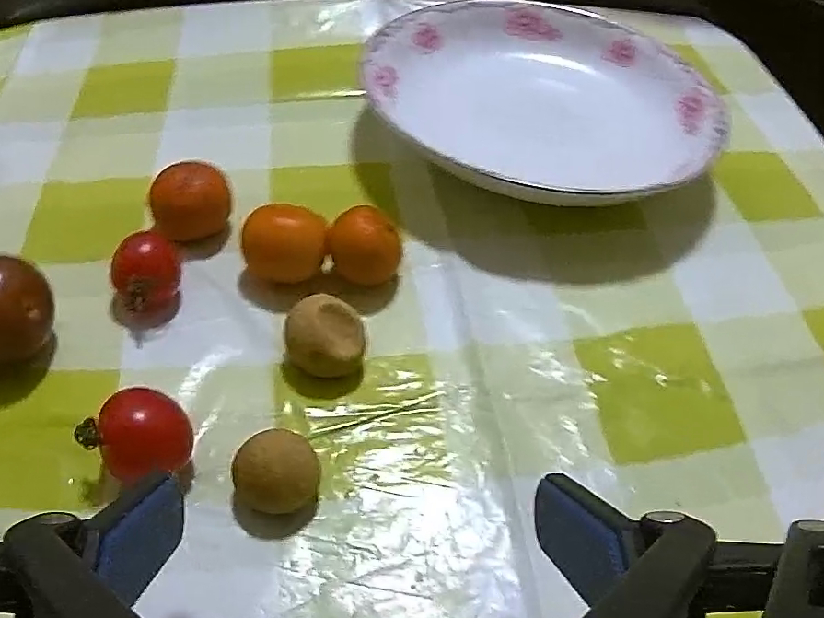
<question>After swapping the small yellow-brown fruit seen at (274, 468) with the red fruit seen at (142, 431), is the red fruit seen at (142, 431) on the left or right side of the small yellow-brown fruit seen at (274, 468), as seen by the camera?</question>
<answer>Right.</answer>
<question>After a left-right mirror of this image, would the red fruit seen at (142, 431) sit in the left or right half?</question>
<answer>Right.</answer>
